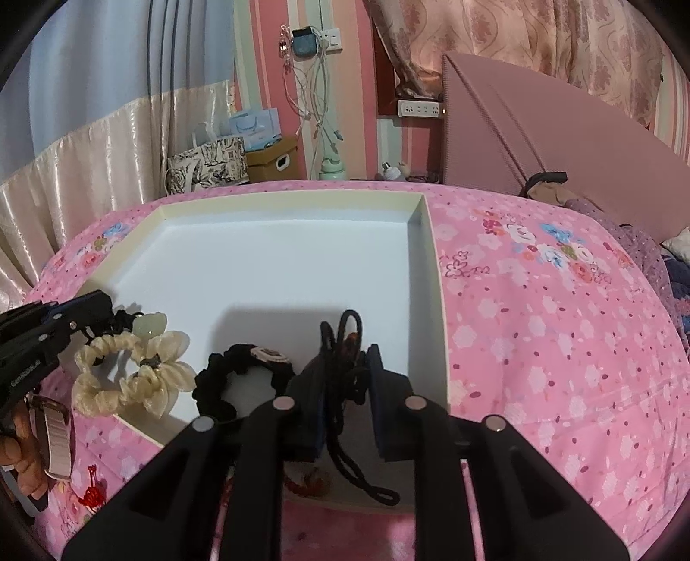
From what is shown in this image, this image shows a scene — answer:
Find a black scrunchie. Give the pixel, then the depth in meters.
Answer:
(224,380), 0.133 meters

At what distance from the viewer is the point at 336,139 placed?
87.7 centimetres

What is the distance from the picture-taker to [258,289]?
20.0cm

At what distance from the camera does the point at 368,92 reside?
74.9cm

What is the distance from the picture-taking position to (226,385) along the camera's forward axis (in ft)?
0.45

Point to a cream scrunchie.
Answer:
(130, 371)

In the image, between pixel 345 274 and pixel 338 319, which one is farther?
pixel 345 274

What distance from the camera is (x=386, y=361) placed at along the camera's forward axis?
148 mm

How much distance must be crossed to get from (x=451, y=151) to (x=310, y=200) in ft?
2.22

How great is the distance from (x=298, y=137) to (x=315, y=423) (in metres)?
1.03

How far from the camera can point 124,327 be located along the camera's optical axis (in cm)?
16.5

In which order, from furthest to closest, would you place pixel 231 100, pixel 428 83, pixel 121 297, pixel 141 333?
pixel 231 100 → pixel 428 83 → pixel 121 297 → pixel 141 333

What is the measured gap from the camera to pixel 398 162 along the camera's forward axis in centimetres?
89.9

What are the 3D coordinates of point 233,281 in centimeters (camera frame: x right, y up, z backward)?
(-9.3, 0.2, -20.9)

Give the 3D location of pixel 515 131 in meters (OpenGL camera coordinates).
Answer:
(0.549, 0.489, -0.626)

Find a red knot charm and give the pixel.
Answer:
(93, 496)

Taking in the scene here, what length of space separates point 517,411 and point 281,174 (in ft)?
3.02

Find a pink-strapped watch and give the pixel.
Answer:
(56, 436)

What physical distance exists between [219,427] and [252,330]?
0.11 metres

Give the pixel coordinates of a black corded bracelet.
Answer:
(341, 345)

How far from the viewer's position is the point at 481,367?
0.434 feet

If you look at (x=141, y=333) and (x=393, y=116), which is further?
(x=393, y=116)
